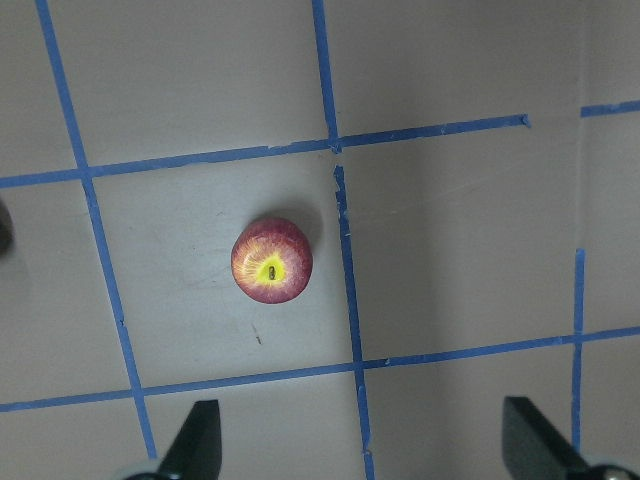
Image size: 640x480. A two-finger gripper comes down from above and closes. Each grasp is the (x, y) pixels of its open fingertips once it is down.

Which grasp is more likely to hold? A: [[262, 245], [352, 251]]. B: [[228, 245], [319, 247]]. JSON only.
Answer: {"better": "B", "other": "finger_hits_object"}

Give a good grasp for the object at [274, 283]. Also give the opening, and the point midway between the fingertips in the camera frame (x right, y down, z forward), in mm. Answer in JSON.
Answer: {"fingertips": [[226, 246], [320, 268]], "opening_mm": 90, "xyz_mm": [-46, 15, 432]}

